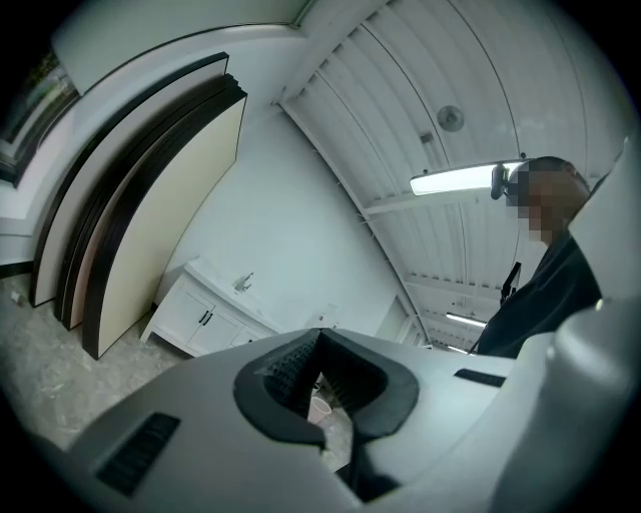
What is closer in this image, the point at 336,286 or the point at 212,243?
the point at 212,243

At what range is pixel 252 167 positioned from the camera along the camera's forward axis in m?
1.515

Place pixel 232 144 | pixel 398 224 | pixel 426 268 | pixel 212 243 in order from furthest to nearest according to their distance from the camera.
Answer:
pixel 426 268 > pixel 398 224 > pixel 212 243 > pixel 232 144

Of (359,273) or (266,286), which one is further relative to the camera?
(359,273)

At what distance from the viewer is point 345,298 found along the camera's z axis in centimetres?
241.6

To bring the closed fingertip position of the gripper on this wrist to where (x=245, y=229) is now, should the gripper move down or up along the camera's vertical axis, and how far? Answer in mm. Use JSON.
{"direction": "up", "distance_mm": 347}

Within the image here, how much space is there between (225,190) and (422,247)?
2955 millimetres

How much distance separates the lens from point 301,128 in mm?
1646

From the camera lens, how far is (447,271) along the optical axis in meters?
2.281

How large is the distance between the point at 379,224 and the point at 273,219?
1.737 m

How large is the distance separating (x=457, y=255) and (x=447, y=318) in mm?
2774

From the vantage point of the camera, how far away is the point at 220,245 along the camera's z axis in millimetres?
1423

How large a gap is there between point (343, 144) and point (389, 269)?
8.158ft

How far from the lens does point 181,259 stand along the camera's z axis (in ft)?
3.973

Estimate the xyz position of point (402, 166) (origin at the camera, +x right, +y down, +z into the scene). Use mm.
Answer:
(987, -1074, 1531)

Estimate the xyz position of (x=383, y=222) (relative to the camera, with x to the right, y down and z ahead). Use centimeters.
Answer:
(110.6, -58.9, 249.5)

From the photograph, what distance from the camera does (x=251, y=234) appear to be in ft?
5.224

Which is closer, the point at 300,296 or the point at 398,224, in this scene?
the point at 300,296

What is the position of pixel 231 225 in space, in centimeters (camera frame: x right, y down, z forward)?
(-92.3, -32.7, 146.9)

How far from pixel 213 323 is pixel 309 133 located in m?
2.334

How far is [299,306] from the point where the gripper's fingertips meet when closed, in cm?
198.4

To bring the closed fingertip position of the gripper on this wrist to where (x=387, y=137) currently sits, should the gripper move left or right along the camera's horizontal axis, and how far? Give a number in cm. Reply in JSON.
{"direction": "right", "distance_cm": 74.6}

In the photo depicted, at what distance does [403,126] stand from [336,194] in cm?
125.4

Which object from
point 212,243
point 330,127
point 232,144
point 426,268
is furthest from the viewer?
point 426,268

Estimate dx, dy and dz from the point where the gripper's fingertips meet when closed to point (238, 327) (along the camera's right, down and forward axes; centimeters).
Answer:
(-68.9, 54.4, 103.1)

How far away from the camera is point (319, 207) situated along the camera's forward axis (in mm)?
2044

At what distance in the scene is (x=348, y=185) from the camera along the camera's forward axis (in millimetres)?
2046
